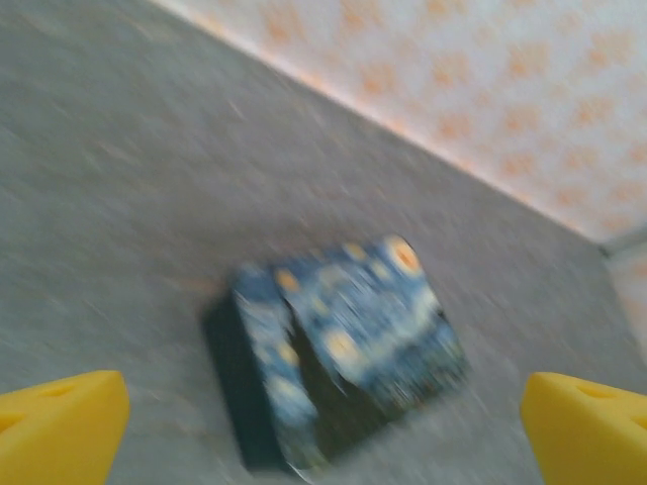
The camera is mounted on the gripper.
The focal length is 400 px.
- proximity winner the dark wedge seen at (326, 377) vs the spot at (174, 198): dark wedge seen at (326, 377)
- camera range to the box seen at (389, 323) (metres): 0.291
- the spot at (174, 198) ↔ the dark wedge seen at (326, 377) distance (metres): 0.195
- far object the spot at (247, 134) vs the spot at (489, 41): spot at (489, 41)
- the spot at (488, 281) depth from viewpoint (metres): 0.515
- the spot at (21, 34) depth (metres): 0.331
